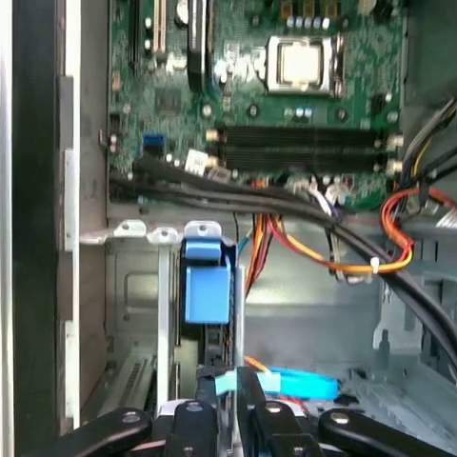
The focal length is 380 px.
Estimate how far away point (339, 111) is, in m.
0.315
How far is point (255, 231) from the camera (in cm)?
26.3
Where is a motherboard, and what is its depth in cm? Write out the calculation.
Pixel: (229, 89)
Endpoints: (109, 98), (400, 104)
Size in pixels = √((400 − 109)² + (104 − 98)²) = 291 px
True size ≈ 24.5 cm
Distance from the camera = focal length × true size / size in pixels = 380 × 24.5 / 291 = 32.0 cm
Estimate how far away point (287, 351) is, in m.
0.341
